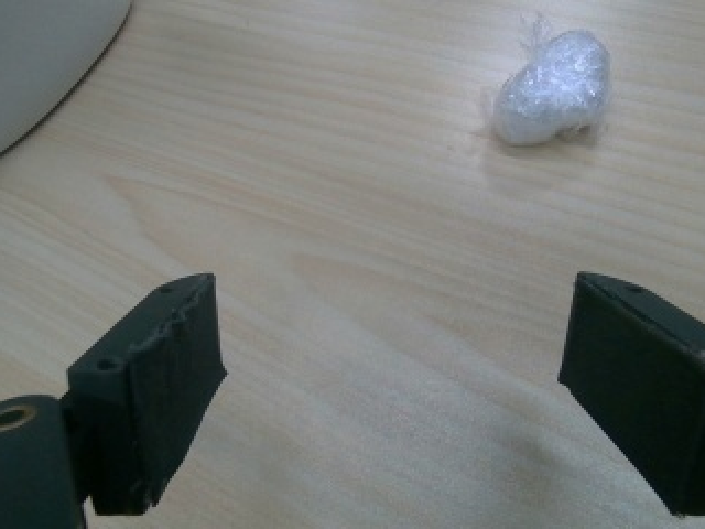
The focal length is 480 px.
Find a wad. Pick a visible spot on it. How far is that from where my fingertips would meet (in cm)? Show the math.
Where the fingertips would meet: pixel (385, 292), depth ≈ 11.2 cm
Wad: pixel (551, 91), depth ≈ 16.1 cm
Ahead = object depth − fingertip depth = 16.1 − 11.2 = 4.9 cm
Right of the fingertips ≈ 6.0 cm
Down from the fingertips ≈ -6.5 cm
Total distance = √(ahead² + right² + down²) = √(4.9² + 6.0² + (-6.5)²) = 10.1 cm
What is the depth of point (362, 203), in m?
0.166
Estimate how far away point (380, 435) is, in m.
0.126
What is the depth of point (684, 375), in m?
0.066
